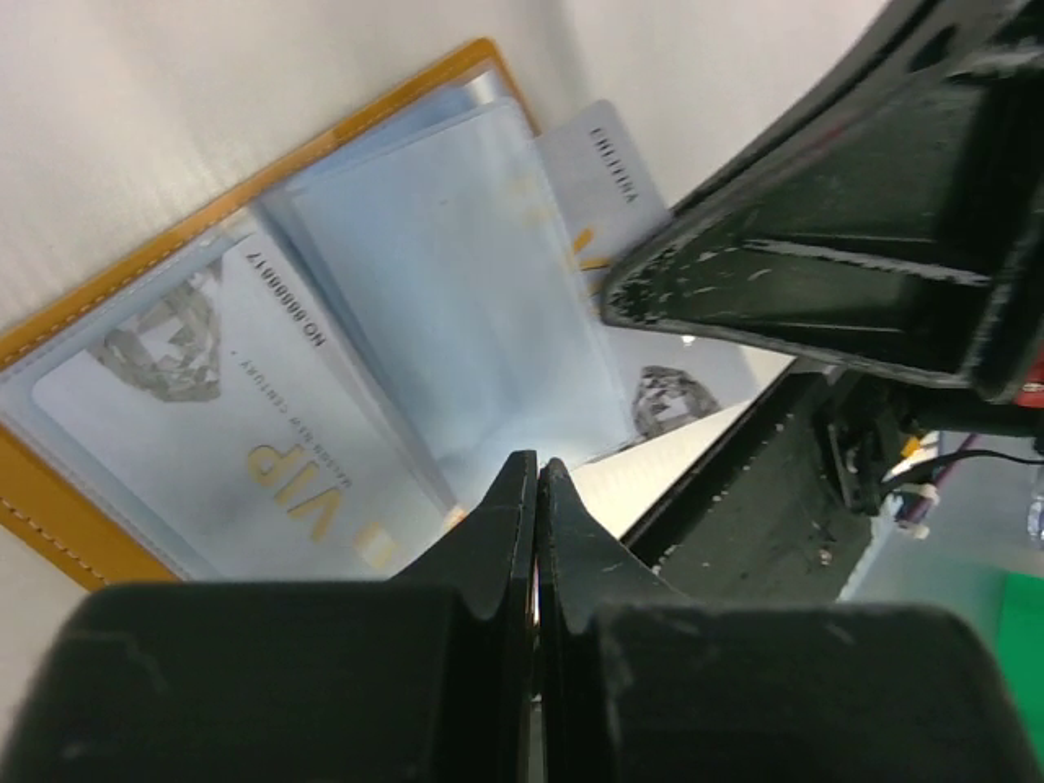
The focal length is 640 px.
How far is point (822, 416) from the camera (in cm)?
31.3
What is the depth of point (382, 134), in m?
0.152
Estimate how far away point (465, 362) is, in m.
0.159
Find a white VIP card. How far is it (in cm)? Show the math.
Position in the image: (219, 403)
Edges: (134, 530), (362, 375)
Size in pixels = √((362 − 134)² + (530 − 375)²) = 276 px
Actual size ≈ 5.8 cm
Distance = focal length × actual size / size in pixels = 640 × 5.8 / 276 = 13.4 cm
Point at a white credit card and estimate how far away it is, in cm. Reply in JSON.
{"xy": [679, 379], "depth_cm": 16.4}
